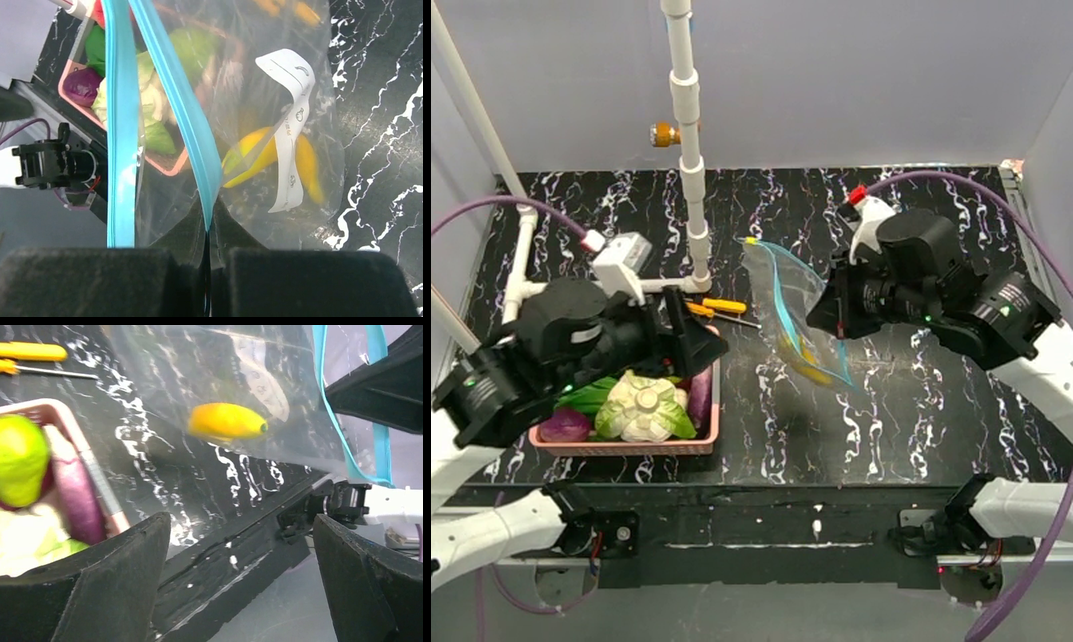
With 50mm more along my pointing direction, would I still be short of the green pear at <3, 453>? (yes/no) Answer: Yes
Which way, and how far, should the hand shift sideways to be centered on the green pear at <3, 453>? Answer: Left 214mm
